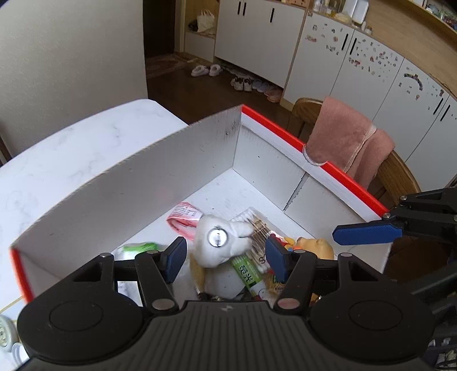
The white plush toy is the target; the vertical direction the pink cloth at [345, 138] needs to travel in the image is down.
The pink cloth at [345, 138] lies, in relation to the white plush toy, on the right side of it in the image.
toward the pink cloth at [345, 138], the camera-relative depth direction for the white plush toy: farther
